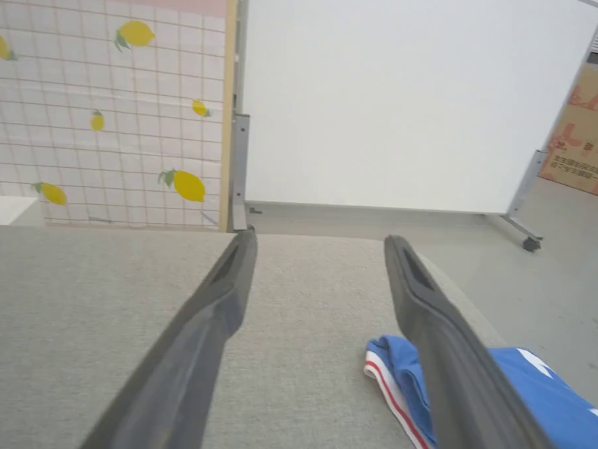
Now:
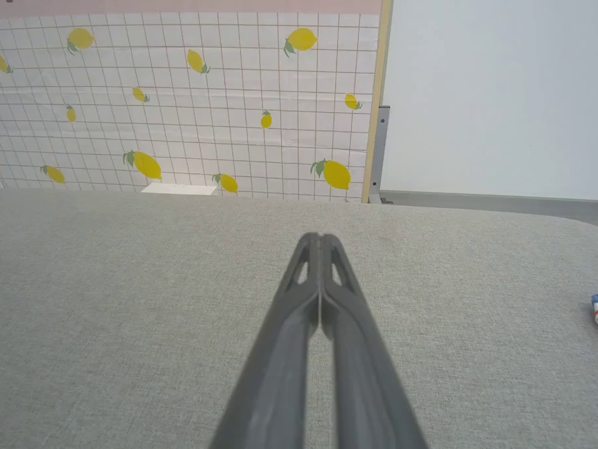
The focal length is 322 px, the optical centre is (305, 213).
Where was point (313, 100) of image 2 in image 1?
[155, 103]
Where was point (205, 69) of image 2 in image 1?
[12, 56]
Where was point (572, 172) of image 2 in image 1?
[417, 186]
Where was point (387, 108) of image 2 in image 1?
[247, 117]
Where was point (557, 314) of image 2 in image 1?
[330, 366]
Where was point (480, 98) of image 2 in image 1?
[336, 114]
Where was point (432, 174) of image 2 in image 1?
[296, 186]
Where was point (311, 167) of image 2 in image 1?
[159, 177]
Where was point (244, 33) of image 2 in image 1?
[63, 18]
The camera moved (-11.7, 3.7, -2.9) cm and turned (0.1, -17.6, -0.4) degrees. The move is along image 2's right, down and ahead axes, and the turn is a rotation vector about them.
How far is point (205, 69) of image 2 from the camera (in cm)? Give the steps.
Same point in image 1: (12, 56)
Lens distortion: too large to triangulate
Estimated depth ≈ 76.7 cm
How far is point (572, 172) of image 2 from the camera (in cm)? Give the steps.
Same point in image 1: (417, 186)
Lens distortion: too large to triangulate
Estimated depth ≈ 94.9 cm
